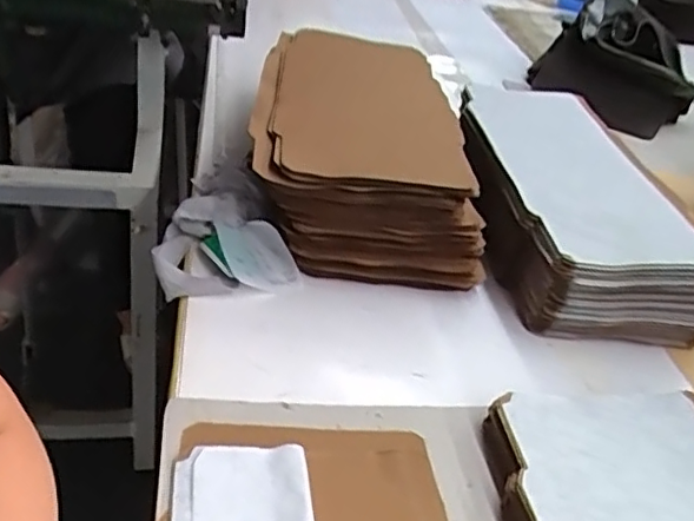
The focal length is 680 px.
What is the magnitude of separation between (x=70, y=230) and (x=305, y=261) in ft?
2.870

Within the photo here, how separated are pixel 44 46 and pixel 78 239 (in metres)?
0.413

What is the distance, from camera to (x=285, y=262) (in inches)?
24.77

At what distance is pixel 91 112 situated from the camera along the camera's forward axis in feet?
3.566

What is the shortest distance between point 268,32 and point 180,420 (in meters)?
1.026

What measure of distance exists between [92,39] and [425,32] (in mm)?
581

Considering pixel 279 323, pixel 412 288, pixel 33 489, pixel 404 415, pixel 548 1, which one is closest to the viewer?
pixel 33 489

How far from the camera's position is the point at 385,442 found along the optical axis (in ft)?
1.606

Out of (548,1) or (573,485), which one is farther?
(548,1)

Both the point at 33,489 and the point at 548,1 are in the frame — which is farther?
the point at 548,1

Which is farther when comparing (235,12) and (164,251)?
(235,12)

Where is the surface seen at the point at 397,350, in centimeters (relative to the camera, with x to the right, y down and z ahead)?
(4.3, 7.7, 57.7)

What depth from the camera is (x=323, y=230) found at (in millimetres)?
610

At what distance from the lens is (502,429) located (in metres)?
0.501

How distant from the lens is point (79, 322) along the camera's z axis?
53.85 inches

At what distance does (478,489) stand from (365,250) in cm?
23.7

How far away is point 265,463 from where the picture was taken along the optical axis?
0.452 metres

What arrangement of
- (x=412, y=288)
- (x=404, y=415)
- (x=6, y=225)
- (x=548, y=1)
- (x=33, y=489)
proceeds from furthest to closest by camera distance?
(x=548, y=1), (x=6, y=225), (x=412, y=288), (x=404, y=415), (x=33, y=489)

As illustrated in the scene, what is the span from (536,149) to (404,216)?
1.200ft

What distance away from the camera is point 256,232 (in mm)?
641

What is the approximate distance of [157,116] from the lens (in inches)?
40.40

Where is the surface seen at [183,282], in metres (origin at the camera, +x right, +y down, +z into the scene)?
(-0.139, 0.019, 0.574)

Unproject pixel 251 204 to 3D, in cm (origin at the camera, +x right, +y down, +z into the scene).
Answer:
(-9.5, -5.6, 67.3)
